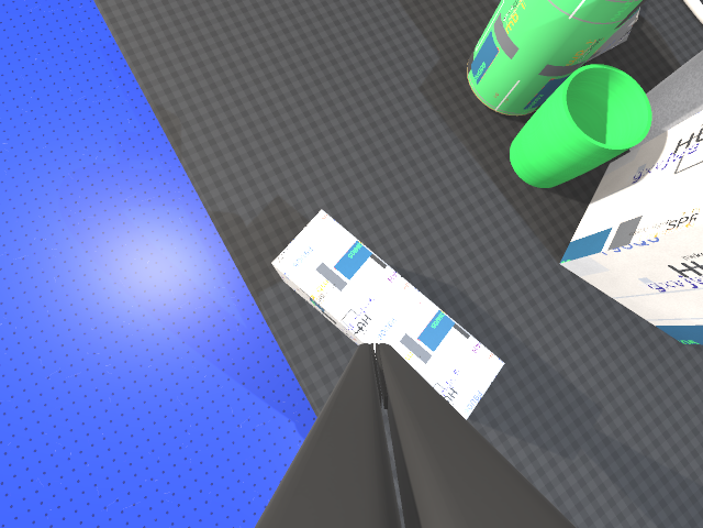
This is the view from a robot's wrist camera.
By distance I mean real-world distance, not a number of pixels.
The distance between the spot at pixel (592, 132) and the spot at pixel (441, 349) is 192 millimetres.
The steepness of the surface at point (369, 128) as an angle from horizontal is 0°.
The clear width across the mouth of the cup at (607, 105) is 50 millimetres.
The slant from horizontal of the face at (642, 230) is 90°.
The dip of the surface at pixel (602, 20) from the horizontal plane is 90°.
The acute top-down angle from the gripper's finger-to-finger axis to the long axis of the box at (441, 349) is 40°.
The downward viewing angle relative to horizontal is 77°.
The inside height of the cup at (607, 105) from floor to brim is 52 millimetres.
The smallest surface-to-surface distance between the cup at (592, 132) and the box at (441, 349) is 127 millimetres.
